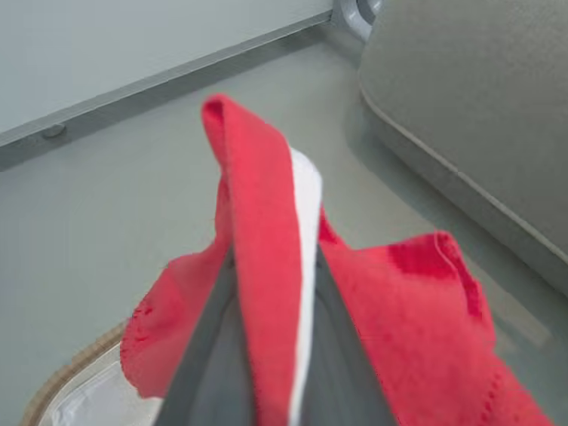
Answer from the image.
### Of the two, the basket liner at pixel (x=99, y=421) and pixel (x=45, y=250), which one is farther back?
Pixel (x=45, y=250), I'd say.

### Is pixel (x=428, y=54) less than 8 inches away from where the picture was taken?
No.

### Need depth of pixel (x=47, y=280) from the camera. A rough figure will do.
Its depth is about 18 inches.

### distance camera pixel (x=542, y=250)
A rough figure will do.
16 inches.

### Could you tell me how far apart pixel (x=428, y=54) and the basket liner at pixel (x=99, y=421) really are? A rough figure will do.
Roughly 18 inches.

